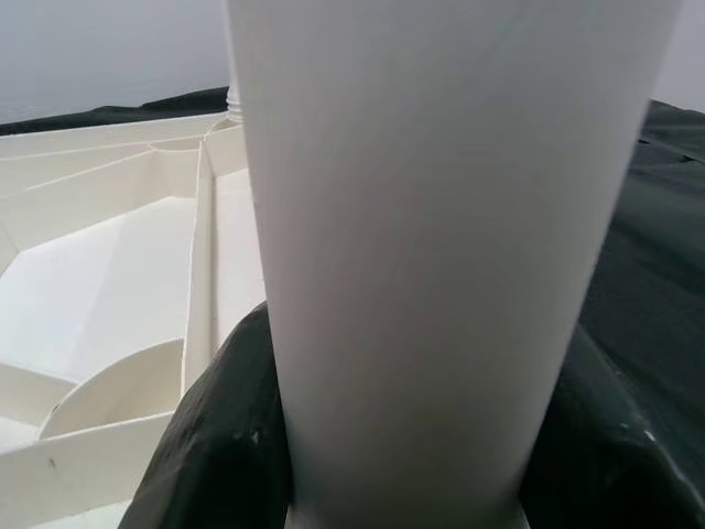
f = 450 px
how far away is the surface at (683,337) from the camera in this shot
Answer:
Roughly 0.218 m.
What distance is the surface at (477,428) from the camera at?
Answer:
0.054 m from the camera.
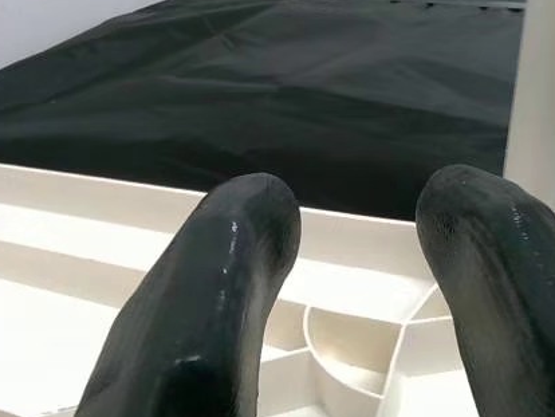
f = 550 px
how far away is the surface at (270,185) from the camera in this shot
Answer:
Roughly 0.093 m.
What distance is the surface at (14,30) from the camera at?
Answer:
0.500 m from the camera.
